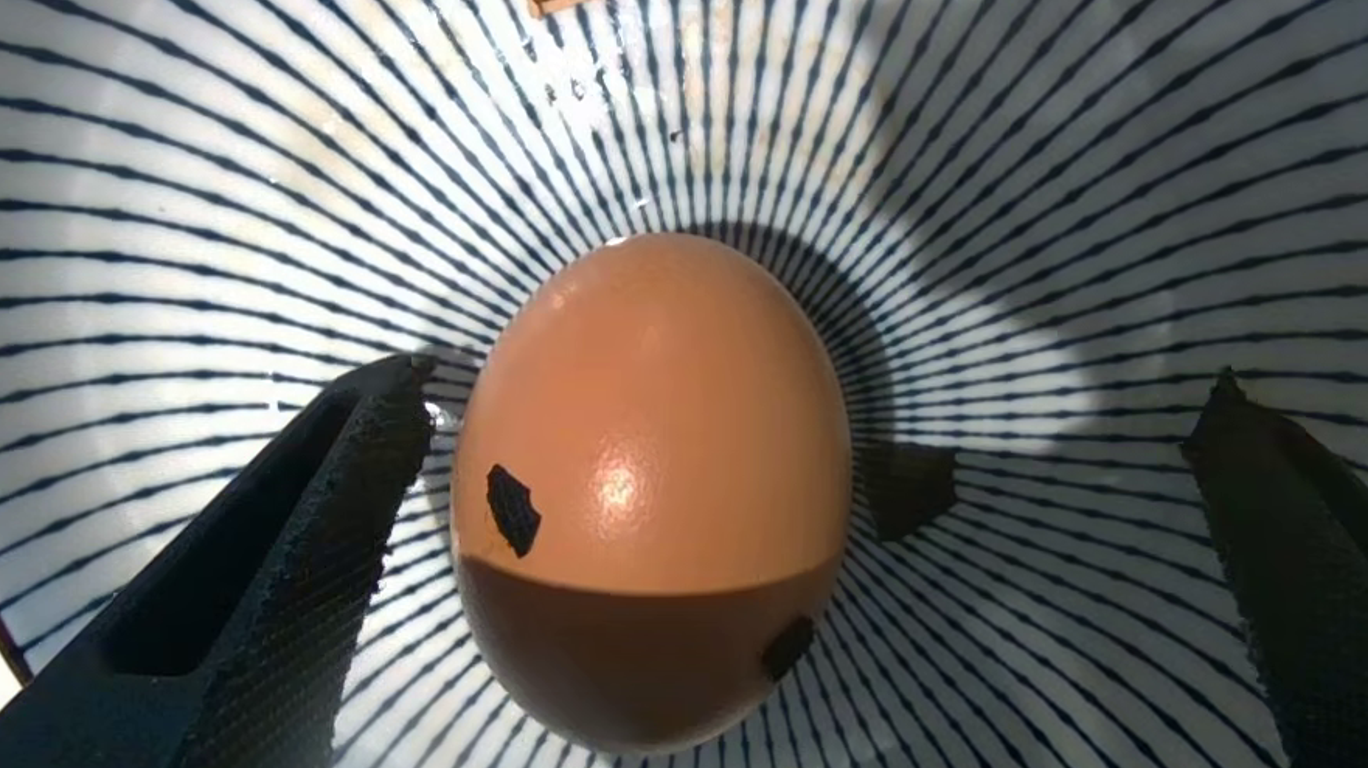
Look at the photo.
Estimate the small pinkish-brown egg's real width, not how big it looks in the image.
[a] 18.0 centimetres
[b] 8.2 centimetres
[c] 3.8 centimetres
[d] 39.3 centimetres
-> c
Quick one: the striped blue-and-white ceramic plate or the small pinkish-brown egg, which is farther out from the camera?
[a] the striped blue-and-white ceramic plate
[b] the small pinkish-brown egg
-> a
